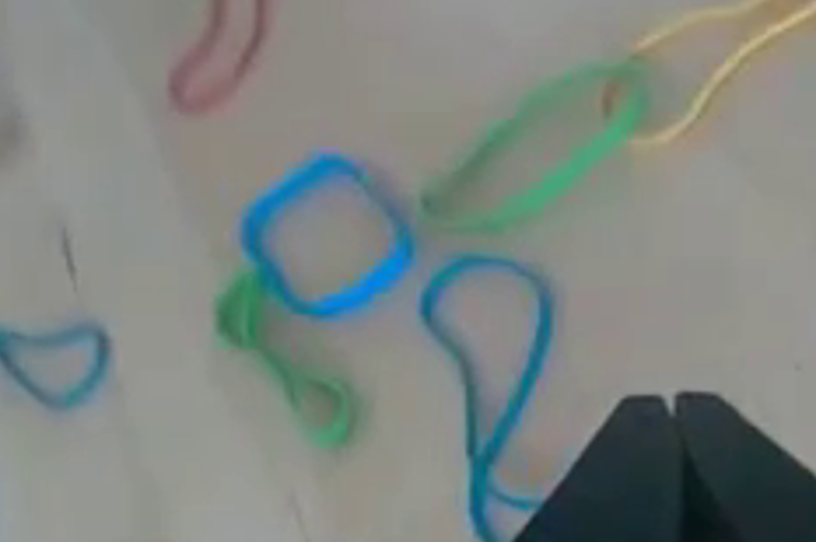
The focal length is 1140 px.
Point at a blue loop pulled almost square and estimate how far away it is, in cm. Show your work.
Location: (327, 166)
Endpoints: (263, 286), (386, 198)
Span in pixels = sqrt((386 - 263)^2 + (286 - 198)^2) = 151 px
Physical span ≈ 4.8 cm
Depth = focal length * physical span / span in pixels = 1140 * 4.8 / 151 = 36.2 cm
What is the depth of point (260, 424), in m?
0.331
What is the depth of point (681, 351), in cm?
27.9
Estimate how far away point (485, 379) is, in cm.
30.2
